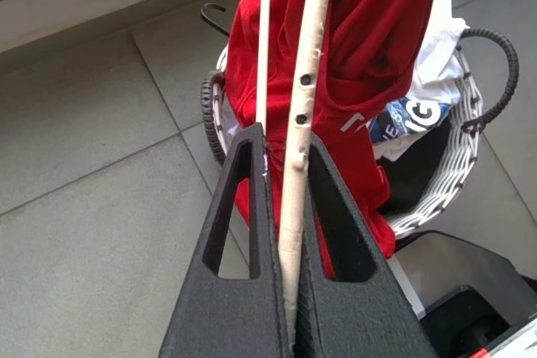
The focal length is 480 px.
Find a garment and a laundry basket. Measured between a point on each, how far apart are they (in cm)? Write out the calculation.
Garment: at (411, 115), depth ≈ 64.3 cm
Laundry basket: at (466, 117), depth ≈ 66.5 cm
Gap in the image plane ≈ 8.6 cm
Depth gap = 66.5 - 64.3 = 2.2 cm
Distance = √(gap in the image plane² + depth gap²) = √(8.6² + 2.2²) = 8.9 cm
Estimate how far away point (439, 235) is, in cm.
70.9
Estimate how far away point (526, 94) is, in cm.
109.5
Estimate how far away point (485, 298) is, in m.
0.699
